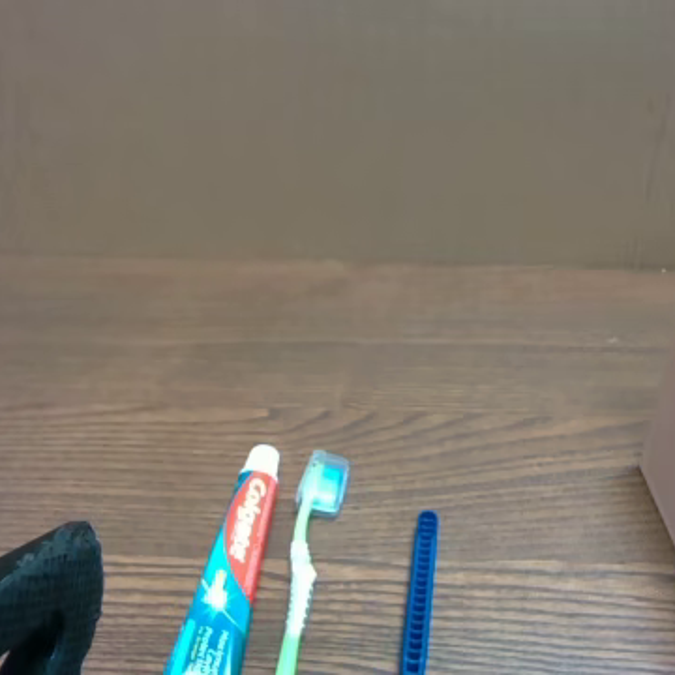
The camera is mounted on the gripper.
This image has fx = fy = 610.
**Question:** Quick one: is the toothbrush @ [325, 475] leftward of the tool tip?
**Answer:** yes

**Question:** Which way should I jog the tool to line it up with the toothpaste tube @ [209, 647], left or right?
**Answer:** left

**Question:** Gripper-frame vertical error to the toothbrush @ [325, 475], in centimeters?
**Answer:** 14.2 down

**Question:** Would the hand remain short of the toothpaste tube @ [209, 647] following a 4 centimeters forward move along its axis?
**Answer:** yes

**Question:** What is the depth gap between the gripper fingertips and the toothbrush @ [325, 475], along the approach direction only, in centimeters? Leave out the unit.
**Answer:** 19.6

